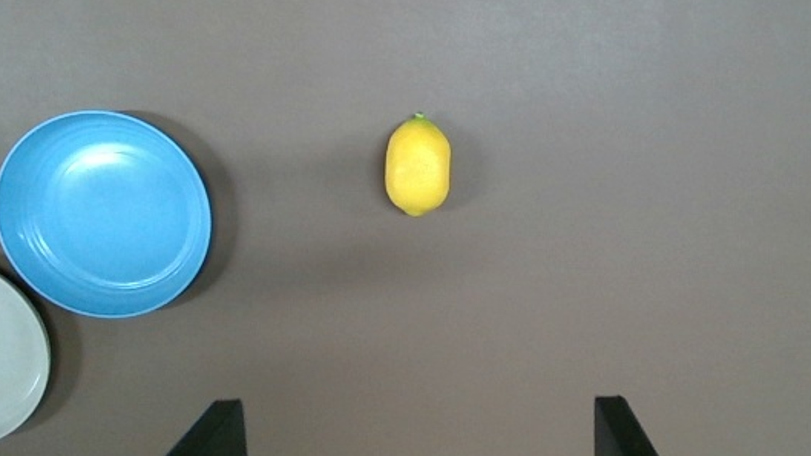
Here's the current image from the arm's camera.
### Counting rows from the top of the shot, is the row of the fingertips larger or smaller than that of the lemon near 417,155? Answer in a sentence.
The row number is larger for the fingertips.

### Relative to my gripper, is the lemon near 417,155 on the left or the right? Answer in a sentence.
I'm going with left.

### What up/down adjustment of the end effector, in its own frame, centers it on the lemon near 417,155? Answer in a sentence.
The lemon near 417,155 is 1.9 in up.

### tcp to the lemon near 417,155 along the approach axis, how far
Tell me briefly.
About 13.6 in along the axis.

